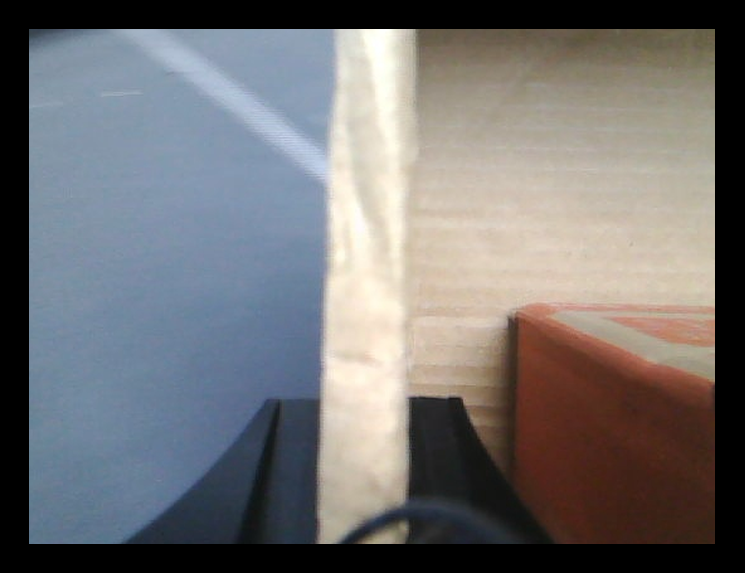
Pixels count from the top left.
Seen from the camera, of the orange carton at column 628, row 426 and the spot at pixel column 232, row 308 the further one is the spot at pixel column 232, row 308.
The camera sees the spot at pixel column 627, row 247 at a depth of 252 mm.
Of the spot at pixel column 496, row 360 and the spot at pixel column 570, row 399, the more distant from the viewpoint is the spot at pixel column 496, row 360.
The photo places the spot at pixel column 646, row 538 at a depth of 144 mm.
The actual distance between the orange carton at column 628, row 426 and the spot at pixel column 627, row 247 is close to 133 mm.
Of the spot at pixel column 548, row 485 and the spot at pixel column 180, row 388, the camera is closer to the spot at pixel column 548, row 485.
